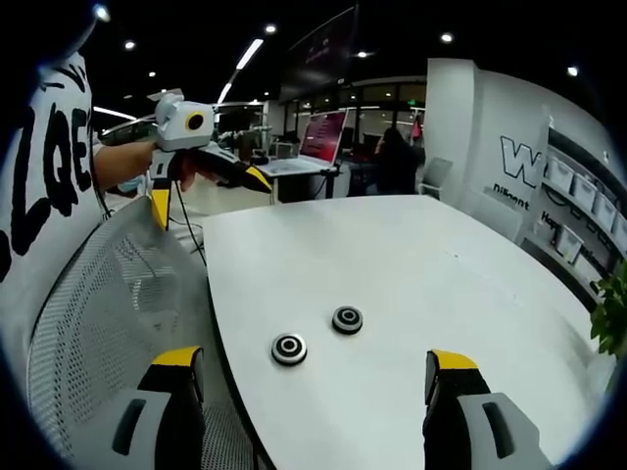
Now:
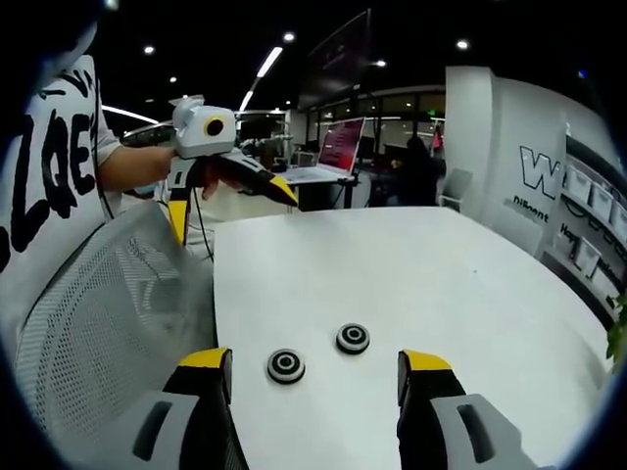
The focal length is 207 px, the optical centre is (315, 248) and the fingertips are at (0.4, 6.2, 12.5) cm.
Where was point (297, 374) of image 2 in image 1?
[299, 356]
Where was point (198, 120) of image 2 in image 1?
[180, 115]
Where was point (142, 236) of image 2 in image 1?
[138, 235]
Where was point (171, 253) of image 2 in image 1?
[165, 249]
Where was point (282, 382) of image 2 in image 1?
[286, 364]
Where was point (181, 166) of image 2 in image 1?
[162, 158]
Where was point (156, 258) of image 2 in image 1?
[151, 255]
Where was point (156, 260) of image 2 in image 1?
[151, 258]
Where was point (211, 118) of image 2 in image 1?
[192, 113]
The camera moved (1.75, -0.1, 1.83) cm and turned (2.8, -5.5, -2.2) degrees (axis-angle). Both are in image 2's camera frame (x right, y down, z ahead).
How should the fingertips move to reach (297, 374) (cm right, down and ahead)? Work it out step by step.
Same point in image 1: (299, 356)
Lens distortion: too large to triangulate
Depth ~ 19.5 cm
Right of the camera ~ -2.1 cm
Down from the camera ~ 13.7 cm
Offset = (right, down, depth) - fingertips = (-2.1, 13.7, 19.5) - (0.4, 6.2, 12.5) = (-2.5, 7.5, 7.0) cm
Between the fingers? no
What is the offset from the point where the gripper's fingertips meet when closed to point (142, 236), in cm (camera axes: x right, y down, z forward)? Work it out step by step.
Same point in image 1: (138, 235)
Lens distortion: large, but it mostly cancels out here
With the camera's turn undone = (138, 235) rotated by (-2.8, 5.5, 2.2) degrees = (171, 240)
Shift in x = 171 - 142 = 29 px
Pixels from centre = 171 - 315 = -144 px
Depth = (focal length * move right - pixels from centre * move ahead) / shift = (207 * 1.75 - (-144) * 1.83) / 29 = (362.25 - (-263.52)) / 29 = 625.77 / 29 = 21.6 cm
Right of the camera ~ -24.5 cm
Down from the camera ~ -1.7 cm
Offset = (right, down, depth) - fingertips = (-24.5, -1.7, 21.6) - (0.4, 6.2, 12.5) = (-24.9, -7.9, 9.1) cm
Between the fingers? no
